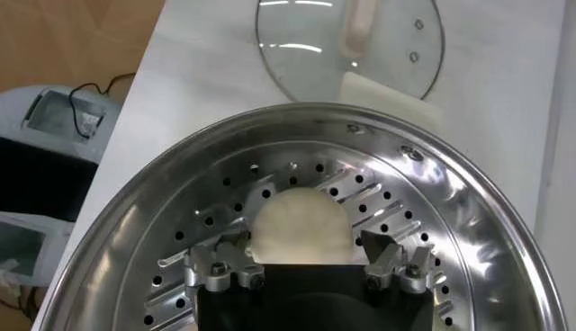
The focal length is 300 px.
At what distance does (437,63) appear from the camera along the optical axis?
1.494ft

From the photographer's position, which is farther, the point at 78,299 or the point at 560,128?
the point at 560,128

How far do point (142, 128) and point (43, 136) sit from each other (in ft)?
2.247

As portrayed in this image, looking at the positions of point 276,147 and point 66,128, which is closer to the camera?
point 276,147

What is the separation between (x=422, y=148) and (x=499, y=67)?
1.285ft

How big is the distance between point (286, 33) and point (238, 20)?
0.235 feet

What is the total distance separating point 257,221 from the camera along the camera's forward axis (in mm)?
235

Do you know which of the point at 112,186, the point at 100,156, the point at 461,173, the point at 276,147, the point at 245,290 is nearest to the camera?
the point at 245,290

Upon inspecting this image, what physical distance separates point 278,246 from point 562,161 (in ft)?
1.498

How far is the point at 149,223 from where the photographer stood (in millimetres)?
212

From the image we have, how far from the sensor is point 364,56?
405 millimetres

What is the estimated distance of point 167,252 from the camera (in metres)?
0.225

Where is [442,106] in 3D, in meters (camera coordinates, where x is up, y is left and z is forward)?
(0.094, -0.227, 0.446)

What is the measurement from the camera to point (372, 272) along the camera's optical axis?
6.11 inches

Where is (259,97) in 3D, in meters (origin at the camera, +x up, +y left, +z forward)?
(0.099, 0.044, 0.412)

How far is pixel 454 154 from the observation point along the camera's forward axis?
0.647 ft

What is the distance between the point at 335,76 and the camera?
430 millimetres

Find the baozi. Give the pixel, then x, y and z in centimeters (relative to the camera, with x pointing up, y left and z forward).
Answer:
(297, 224), at (-4.1, -0.5, 22.2)
